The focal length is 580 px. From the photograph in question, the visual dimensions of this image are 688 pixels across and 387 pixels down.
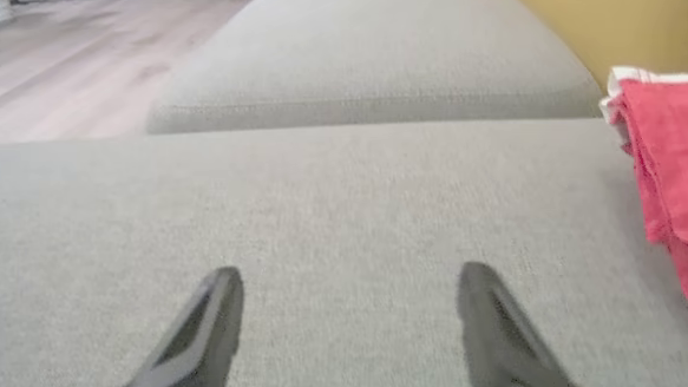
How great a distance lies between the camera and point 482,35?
77.1cm

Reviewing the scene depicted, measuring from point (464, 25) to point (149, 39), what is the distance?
2.15 meters

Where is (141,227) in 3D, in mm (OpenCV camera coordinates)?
(-113, 19, 322)

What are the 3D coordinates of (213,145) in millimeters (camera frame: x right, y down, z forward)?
(-97, -35, 435)

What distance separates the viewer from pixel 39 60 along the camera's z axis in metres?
2.40

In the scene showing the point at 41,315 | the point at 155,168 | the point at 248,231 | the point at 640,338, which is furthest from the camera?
the point at 155,168

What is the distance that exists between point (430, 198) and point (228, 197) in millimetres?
119

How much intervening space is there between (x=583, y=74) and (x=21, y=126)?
157.4cm

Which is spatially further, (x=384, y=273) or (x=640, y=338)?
(x=384, y=273)

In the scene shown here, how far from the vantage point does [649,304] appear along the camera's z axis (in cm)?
24.4

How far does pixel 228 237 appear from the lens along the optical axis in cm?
30.4

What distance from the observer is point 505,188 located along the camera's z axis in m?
0.34

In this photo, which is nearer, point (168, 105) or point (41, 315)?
point (41, 315)

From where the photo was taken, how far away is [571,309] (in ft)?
0.80

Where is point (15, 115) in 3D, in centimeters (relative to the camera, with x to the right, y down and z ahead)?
(-101.0, -24.1, 179.5)

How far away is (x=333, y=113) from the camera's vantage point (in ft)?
2.19

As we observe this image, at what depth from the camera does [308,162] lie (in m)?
0.39

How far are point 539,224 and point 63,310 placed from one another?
0.780 feet

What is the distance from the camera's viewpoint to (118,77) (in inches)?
82.18

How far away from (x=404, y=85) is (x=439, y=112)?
5.1 cm

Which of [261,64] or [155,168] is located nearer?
[155,168]

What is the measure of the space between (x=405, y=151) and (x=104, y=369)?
9.54 inches

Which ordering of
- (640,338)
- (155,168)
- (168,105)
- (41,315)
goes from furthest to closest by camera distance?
(168,105) → (155,168) → (41,315) → (640,338)
